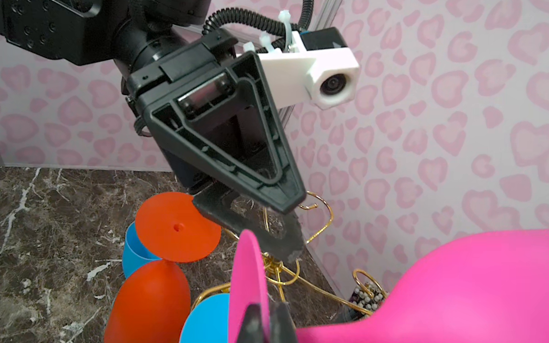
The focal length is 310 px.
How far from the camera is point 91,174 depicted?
747 mm

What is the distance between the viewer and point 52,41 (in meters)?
0.210

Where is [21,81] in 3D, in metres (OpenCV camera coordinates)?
(-0.552, -0.185, 0.637)

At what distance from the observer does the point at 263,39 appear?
22.7cm

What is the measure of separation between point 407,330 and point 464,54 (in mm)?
648

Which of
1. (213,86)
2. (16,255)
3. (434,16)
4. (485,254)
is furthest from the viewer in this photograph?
(434,16)

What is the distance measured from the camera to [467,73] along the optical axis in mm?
605

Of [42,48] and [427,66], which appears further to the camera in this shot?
[427,66]

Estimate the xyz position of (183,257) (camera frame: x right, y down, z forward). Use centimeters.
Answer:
(-7.6, 6.6, 25.9)

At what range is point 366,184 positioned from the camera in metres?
0.776

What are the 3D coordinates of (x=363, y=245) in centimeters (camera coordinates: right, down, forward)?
(21.5, 16.5, 78.0)

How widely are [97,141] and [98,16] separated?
2.238 ft

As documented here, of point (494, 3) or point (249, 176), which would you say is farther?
point (494, 3)

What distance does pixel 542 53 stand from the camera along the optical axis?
0.518 m

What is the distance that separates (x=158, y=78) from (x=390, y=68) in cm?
69.1

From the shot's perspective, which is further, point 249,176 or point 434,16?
point 434,16

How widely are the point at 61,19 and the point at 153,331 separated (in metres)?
0.267

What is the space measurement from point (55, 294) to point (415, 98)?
30.74 inches

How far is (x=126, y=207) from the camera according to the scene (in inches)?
28.22

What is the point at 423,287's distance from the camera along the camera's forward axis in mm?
127

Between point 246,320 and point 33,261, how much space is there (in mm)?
630

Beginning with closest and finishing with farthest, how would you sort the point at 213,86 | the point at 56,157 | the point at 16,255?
the point at 213,86, the point at 16,255, the point at 56,157

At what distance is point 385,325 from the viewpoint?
0.124 meters
